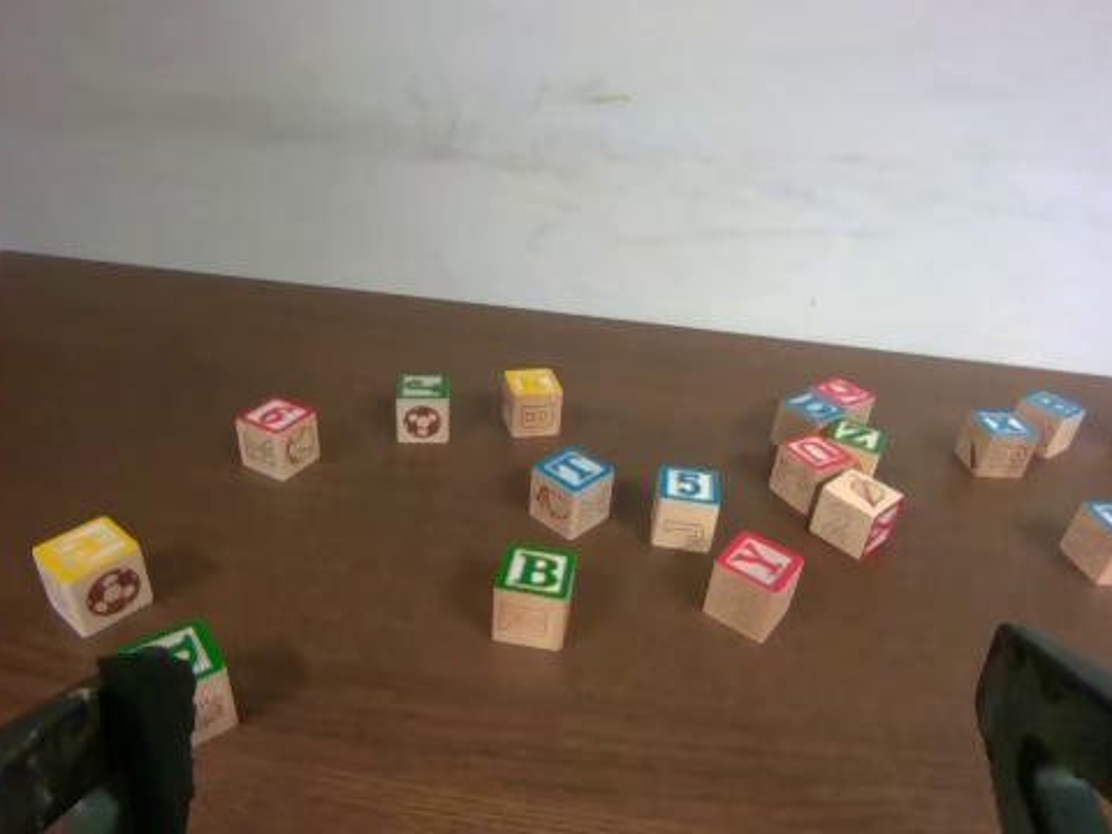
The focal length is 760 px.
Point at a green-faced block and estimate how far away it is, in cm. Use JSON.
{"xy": [540, 566], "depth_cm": 32.0}
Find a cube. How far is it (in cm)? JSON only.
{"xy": [91, 566], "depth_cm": 29.8}
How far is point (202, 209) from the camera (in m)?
0.621
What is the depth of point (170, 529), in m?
0.365
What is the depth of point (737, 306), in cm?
61.4
